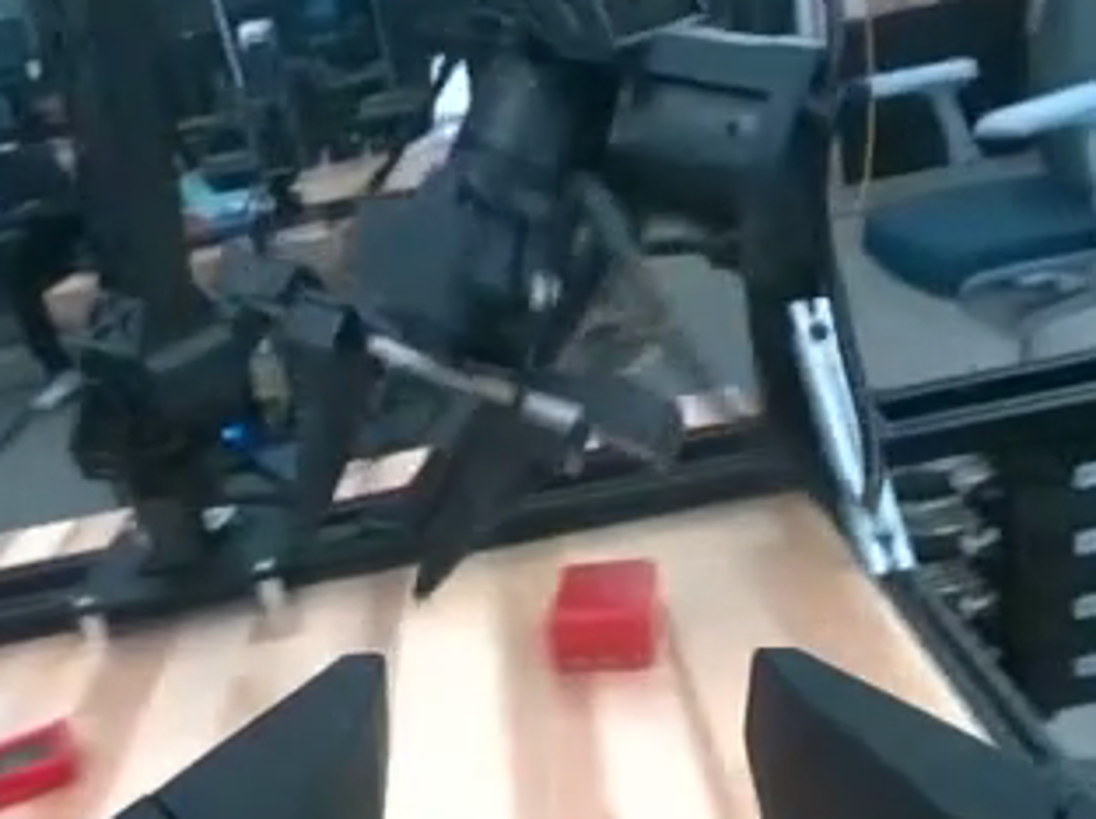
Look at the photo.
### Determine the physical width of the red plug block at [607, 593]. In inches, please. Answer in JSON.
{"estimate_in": 1.9}

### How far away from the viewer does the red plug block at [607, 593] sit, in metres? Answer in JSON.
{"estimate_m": 0.535}

